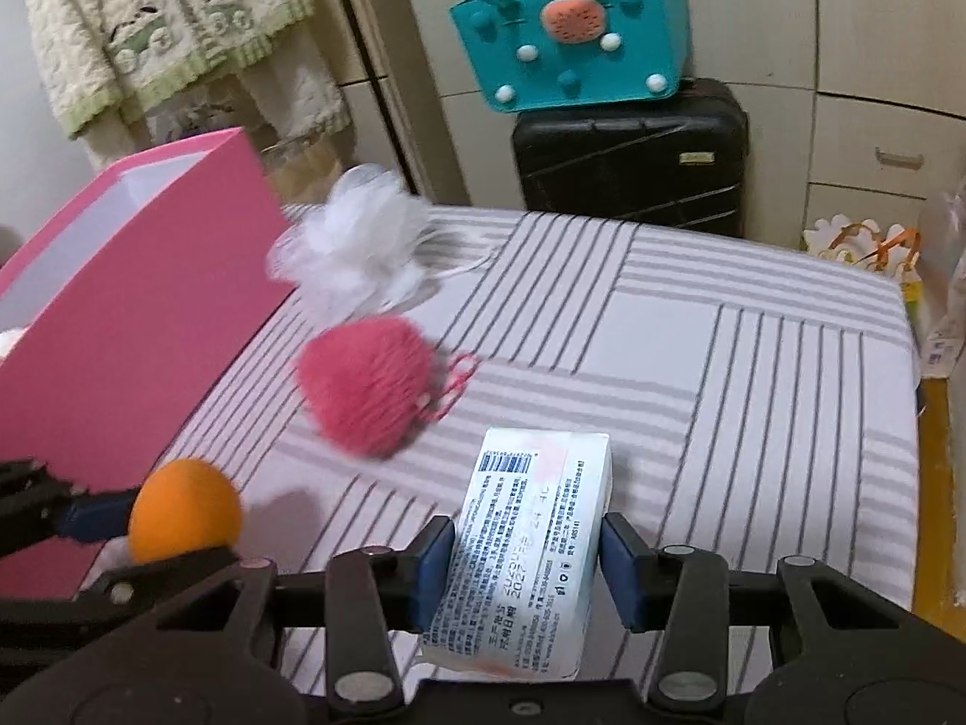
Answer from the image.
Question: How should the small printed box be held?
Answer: Gently by its sides, without crushing it.

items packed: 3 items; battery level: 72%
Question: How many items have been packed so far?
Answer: 3 items

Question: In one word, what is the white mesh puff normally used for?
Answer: Bathing

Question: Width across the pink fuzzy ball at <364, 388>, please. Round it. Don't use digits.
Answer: six centimetres

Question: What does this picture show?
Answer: A gripper holds a small white printed box over a striped surface, with a fuzzy pink item, a white mesh puff and a pink box nearby.

